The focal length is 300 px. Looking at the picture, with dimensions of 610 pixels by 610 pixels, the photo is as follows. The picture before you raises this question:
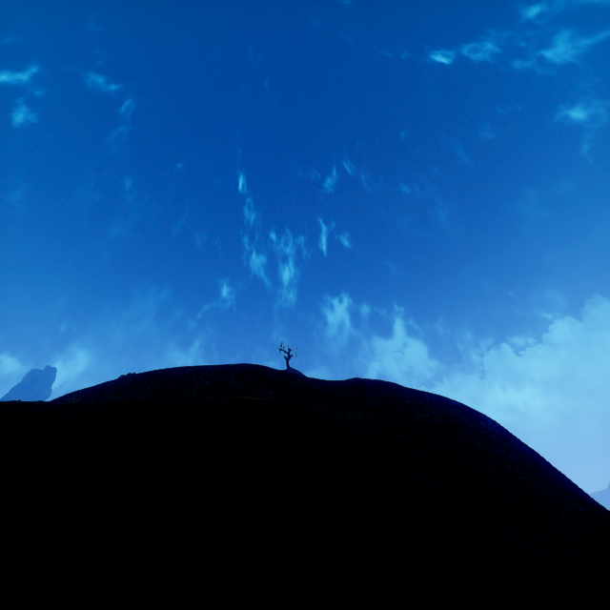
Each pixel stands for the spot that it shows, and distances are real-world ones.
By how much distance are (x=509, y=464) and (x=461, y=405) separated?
1.61 metres

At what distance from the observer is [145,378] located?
22.3 ft

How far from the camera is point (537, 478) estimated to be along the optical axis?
394 cm

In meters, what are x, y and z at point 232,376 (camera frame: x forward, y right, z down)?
(7.22, -1.73, 1.70)

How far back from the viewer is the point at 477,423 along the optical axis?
194 inches

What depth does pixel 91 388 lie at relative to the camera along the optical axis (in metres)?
6.90

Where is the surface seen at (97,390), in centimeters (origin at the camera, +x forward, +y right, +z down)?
(660, -449, 185)

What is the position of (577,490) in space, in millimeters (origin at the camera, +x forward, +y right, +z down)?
(4121, 3677, 2505)

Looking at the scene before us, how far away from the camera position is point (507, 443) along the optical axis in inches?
179

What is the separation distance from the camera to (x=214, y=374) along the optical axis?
7.37m

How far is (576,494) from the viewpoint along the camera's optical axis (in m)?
3.98

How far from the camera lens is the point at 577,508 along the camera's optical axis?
364 cm

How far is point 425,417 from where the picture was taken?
4.98 metres

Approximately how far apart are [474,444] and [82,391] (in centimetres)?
792
